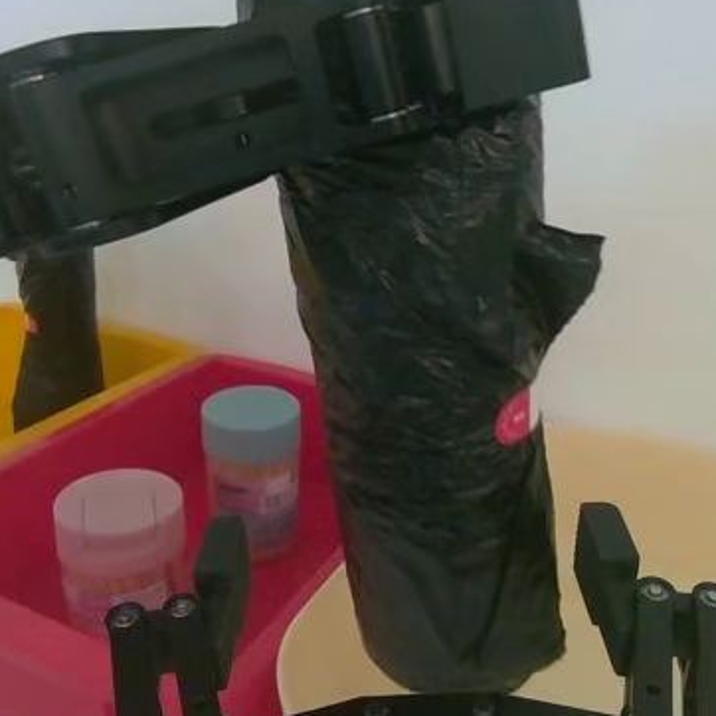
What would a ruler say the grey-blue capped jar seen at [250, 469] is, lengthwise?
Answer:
8.5 cm
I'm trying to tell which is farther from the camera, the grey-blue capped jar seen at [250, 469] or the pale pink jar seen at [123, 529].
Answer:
The grey-blue capped jar
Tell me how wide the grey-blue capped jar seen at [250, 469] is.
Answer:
4.5 cm
